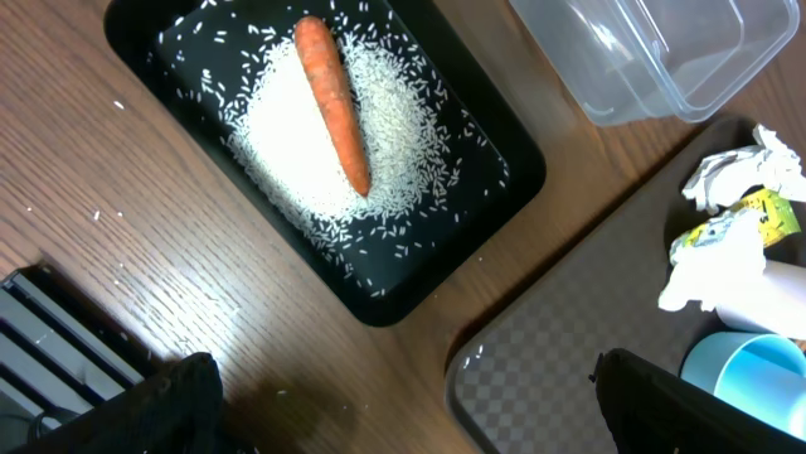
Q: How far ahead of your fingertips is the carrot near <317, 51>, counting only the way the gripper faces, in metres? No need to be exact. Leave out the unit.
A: 0.23
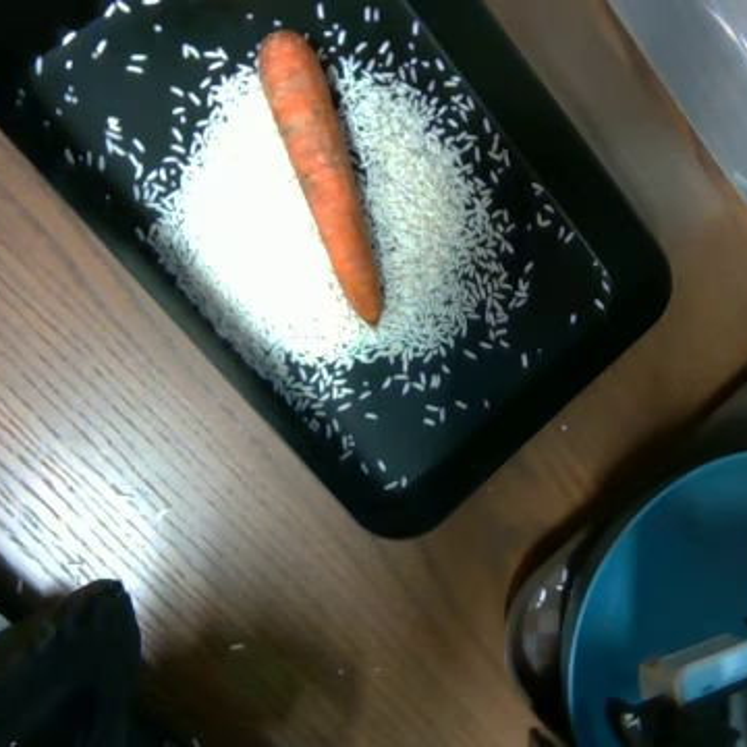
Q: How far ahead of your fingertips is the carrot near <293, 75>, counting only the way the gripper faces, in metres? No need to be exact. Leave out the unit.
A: 0.24
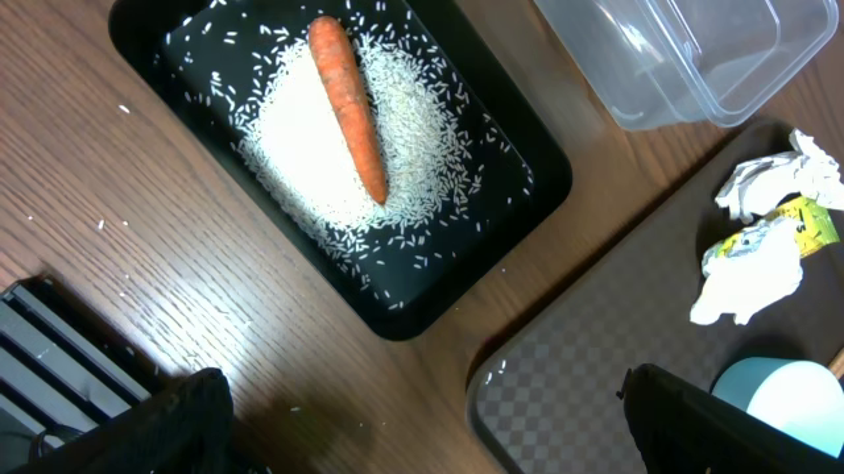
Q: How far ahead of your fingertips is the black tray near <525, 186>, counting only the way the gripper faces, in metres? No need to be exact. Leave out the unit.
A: 0.26
